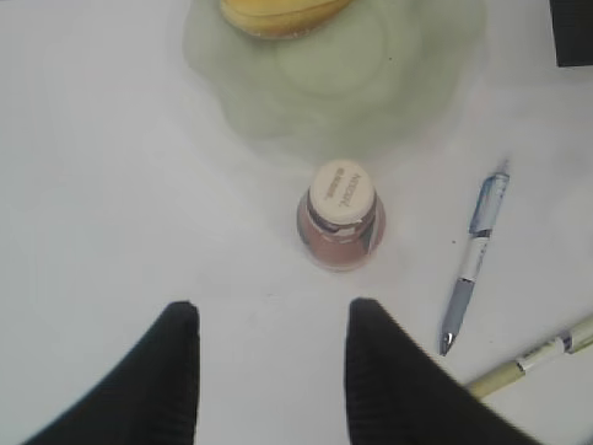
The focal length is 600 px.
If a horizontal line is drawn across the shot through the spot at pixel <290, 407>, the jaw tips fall above it.
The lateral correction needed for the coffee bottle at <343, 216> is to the right.
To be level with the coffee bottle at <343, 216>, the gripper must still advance 7 in.
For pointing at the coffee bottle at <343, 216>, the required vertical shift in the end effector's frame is down.
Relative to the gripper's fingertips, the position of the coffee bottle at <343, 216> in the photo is higher.
